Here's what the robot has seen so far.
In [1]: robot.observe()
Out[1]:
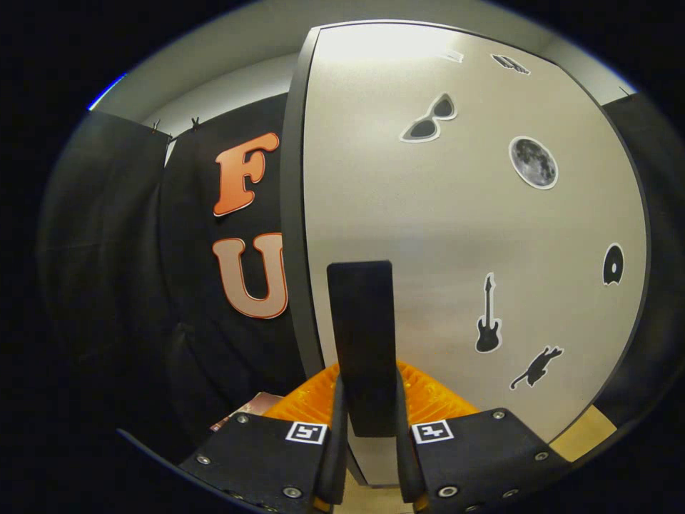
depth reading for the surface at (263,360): 667mm
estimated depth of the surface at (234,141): 693mm
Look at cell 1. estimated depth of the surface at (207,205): 723mm
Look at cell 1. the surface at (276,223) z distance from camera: 654mm
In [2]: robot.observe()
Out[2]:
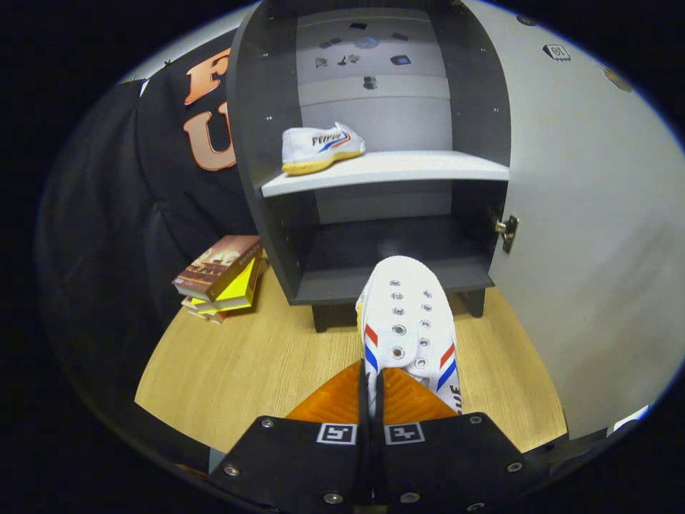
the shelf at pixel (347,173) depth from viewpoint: 263mm
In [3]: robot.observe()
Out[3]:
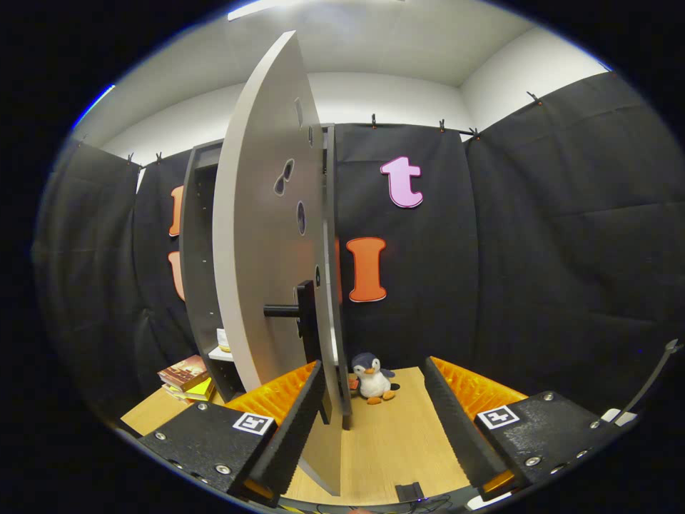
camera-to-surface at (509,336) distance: 669mm
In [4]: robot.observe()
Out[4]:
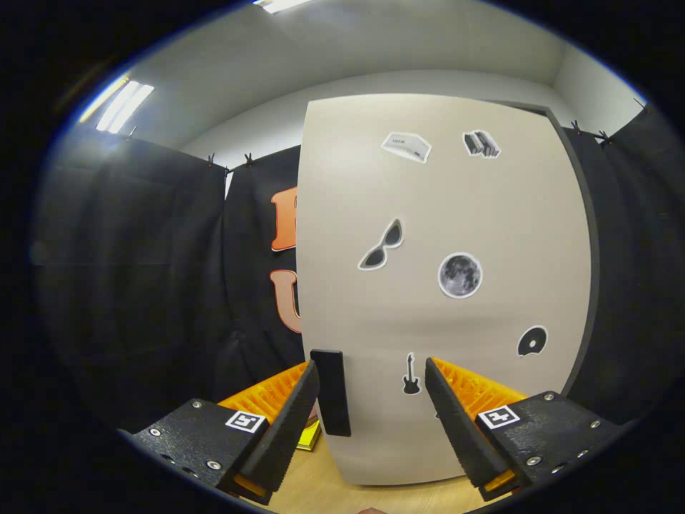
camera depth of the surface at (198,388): 651mm
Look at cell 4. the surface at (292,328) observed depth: 830mm
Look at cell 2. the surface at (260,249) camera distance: 599mm
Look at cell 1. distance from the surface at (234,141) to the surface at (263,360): 872mm
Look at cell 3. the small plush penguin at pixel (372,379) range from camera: 711mm
